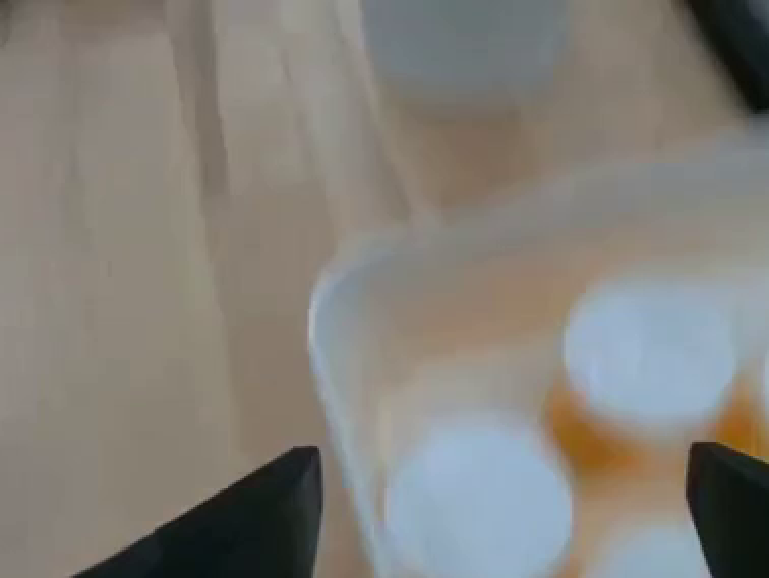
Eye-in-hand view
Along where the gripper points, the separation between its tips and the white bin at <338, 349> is 0.133 meters.
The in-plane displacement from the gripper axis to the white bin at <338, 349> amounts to 0.052 meters left and 0.023 meters down.
